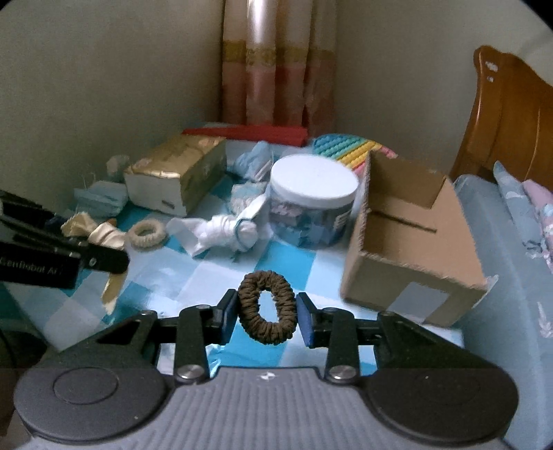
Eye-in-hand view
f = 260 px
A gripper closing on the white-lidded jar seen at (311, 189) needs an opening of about 8.9 centimetres.
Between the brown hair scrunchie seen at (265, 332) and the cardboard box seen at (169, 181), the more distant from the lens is the cardboard box.
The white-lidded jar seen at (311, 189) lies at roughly 24.8 centimetres from the camera.
